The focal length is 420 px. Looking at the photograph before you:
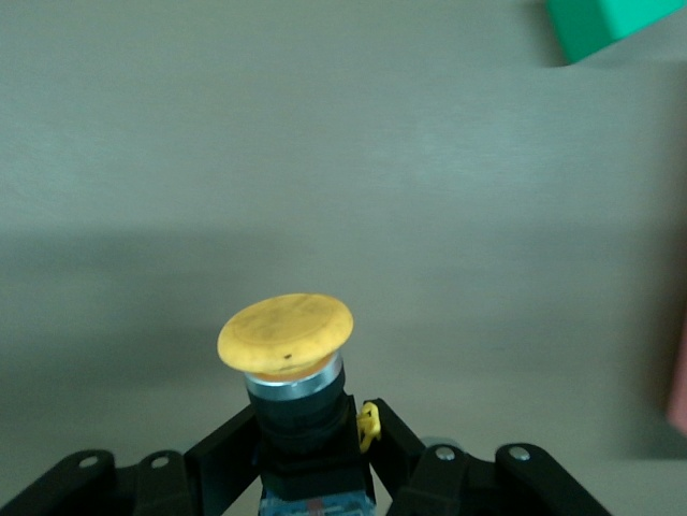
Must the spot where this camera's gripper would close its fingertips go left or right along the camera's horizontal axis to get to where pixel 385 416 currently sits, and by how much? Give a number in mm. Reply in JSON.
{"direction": "right", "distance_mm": 24}

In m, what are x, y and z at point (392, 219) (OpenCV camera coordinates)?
(0.035, -0.030, 0.311)

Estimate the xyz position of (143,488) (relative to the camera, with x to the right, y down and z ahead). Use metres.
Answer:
(-0.047, 0.053, 0.095)

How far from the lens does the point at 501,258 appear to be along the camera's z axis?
0.32 metres

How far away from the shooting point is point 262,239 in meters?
0.30

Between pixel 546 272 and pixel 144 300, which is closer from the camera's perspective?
pixel 144 300

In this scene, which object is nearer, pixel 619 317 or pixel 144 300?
pixel 144 300

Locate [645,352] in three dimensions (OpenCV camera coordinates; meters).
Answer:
(0.252, 0.078, 0.346)

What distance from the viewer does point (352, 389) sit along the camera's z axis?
330 mm

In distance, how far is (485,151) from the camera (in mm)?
309

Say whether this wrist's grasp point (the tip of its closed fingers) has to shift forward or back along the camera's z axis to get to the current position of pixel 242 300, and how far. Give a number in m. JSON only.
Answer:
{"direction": "forward", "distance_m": 0.146}

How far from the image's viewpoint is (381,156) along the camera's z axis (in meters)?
0.30

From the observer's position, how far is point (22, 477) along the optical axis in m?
0.32

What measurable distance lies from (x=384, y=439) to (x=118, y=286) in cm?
25.2

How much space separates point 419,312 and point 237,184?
16.7 cm

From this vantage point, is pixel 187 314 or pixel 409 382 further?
pixel 409 382

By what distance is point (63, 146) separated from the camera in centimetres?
28.2

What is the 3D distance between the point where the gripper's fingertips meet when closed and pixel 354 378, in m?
0.17

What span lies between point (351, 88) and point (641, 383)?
1.116 feet

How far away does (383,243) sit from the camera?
1.027ft

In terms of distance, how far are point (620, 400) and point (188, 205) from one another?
1.267 ft

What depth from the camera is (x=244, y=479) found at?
123 millimetres

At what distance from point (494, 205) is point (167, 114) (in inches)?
9.66

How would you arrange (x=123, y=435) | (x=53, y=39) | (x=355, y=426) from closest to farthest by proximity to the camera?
(x=355, y=426) → (x=53, y=39) → (x=123, y=435)

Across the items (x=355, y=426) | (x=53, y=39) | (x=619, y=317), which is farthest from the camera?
(x=619, y=317)

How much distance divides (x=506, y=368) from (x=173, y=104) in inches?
12.66

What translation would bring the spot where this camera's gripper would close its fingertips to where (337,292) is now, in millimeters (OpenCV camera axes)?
(5, -35, 152)
